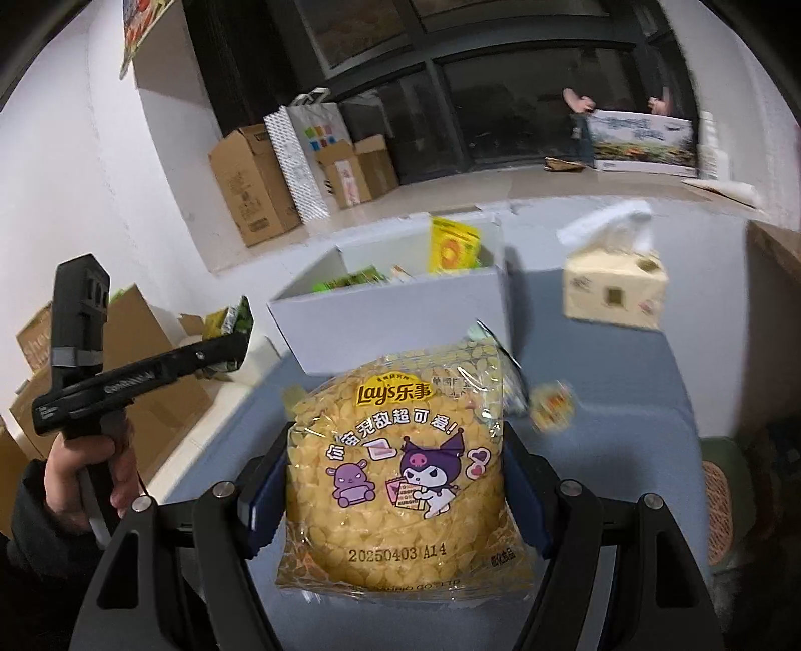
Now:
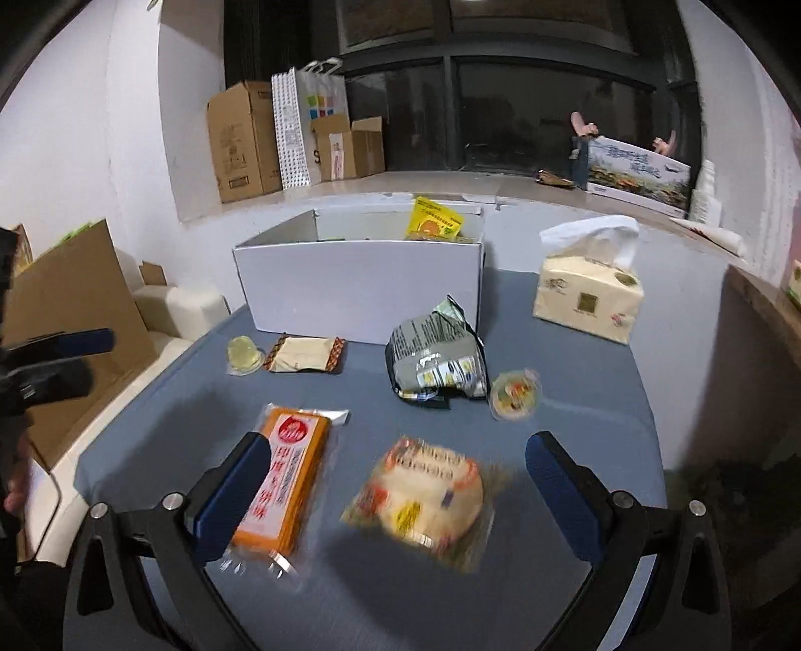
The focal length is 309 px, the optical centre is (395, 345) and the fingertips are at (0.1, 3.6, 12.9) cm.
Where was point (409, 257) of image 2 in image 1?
[434, 295]
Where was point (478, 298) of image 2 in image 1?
[507, 316]
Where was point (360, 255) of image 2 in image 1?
[389, 300]
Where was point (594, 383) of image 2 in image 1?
[630, 379]
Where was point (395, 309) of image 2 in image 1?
[428, 338]
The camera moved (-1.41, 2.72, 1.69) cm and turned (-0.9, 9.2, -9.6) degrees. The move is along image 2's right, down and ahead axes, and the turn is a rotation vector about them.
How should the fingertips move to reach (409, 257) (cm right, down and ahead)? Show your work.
Same point in image 1: (434, 295)
Lens distortion: too large to triangulate
Depth ≈ 27.0 cm
Right of the camera ≈ 1.2 cm
Down from the camera ≈ -7.9 cm
From the fingertips = (right, down, depth) - fingertips = (1.2, -7.9, 27.0) - (0.1, 3.6, 12.9) = (1.1, -11.5, 14.1) cm
Between the fingers? no
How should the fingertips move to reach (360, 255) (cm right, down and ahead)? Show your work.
Same point in image 1: (389, 300)
Lens distortion: too large to triangulate
Depth ≈ 28.2 cm
Right of the camera ≈ -3.4 cm
Down from the camera ≈ -8.5 cm
From the fingertips = (right, down, depth) - fingertips = (-3.4, -8.5, 28.2) - (0.1, 3.6, 12.9) = (-3.5, -12.1, 15.3) cm
Between the fingers? no
